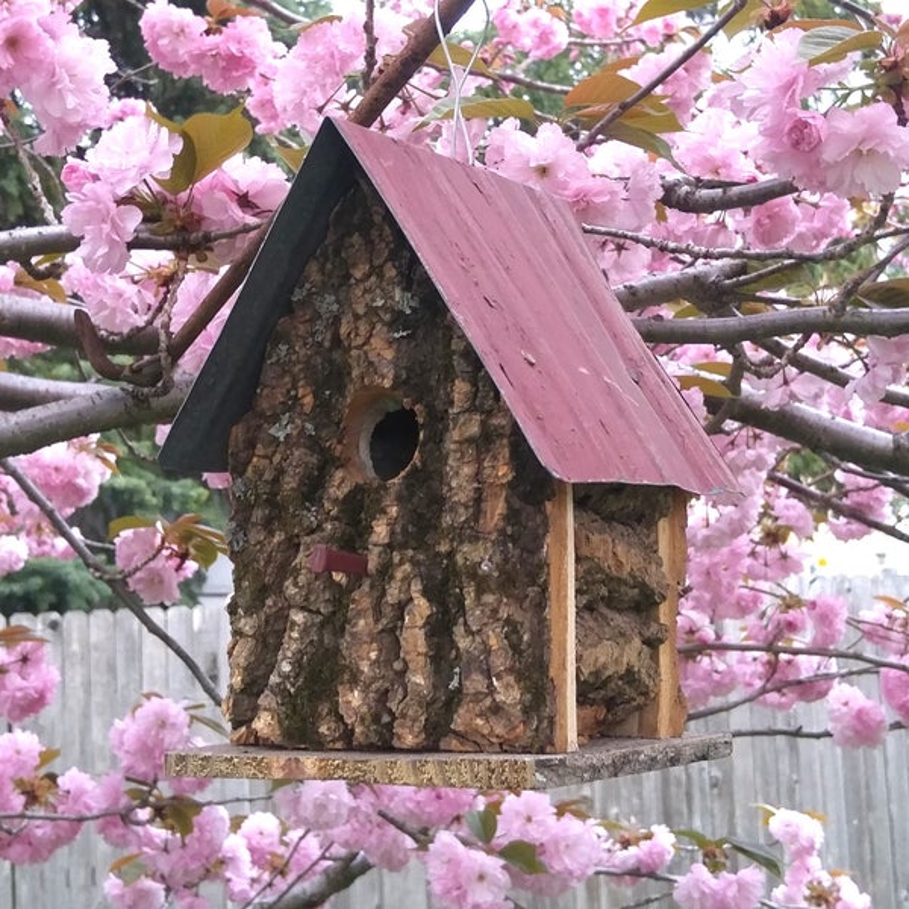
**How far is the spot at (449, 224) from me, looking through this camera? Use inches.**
The spot at (449, 224) sits about 32.3 in away.

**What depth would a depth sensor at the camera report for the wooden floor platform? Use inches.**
The camera is 29.6 in from the wooden floor platform.

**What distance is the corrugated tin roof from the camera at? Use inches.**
The corrugated tin roof sits about 31.9 in away.

